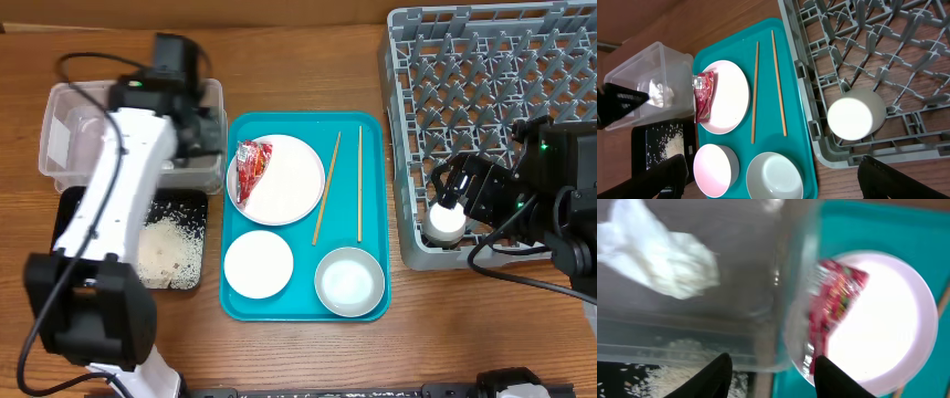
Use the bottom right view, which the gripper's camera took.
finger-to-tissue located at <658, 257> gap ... 16.6 cm
